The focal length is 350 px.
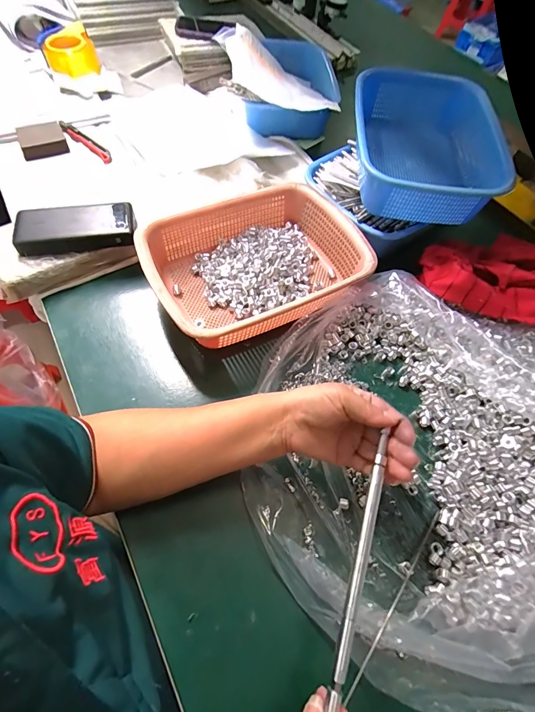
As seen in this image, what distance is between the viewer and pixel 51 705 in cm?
15.2

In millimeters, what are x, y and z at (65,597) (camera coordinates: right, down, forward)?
(-112, 134, 196)

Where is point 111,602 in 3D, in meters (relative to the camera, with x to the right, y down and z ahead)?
(-0.097, 0.154, 0.220)

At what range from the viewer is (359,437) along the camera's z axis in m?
0.364

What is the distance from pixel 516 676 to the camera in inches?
11.94

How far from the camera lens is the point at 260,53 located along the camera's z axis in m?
0.772

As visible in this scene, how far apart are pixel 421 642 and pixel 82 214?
0.632 meters

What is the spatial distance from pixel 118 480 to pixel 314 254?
1.399ft

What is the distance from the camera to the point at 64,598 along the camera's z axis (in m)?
0.195

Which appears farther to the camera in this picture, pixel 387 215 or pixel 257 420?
pixel 387 215

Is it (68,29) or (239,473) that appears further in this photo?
(68,29)

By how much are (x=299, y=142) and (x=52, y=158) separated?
47.6cm

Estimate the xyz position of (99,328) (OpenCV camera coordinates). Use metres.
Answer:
(-0.229, -0.037, 0.482)

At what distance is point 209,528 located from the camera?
1.210ft

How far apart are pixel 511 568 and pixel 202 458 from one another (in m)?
0.329

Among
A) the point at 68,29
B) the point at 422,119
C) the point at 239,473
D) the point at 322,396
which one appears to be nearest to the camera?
the point at 322,396

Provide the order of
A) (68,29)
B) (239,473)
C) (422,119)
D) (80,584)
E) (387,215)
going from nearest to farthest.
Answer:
(80,584) < (239,473) < (387,215) < (422,119) < (68,29)

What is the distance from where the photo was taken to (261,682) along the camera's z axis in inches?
12.20

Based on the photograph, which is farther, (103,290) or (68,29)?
(68,29)

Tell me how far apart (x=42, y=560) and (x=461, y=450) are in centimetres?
42.0

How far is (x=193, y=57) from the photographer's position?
2.723ft

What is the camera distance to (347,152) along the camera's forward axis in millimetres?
610

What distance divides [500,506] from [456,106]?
586 millimetres
